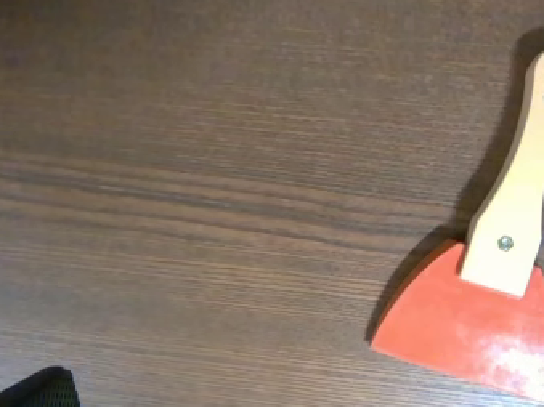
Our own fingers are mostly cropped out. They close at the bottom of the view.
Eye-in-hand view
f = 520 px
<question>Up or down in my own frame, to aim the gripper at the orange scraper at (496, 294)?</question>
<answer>Go down.</answer>
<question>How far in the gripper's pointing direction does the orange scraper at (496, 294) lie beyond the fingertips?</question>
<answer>15.5 cm in the pointing direction.</answer>
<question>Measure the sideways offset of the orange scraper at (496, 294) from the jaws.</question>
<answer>Roughly 8.9 cm to the right.</answer>
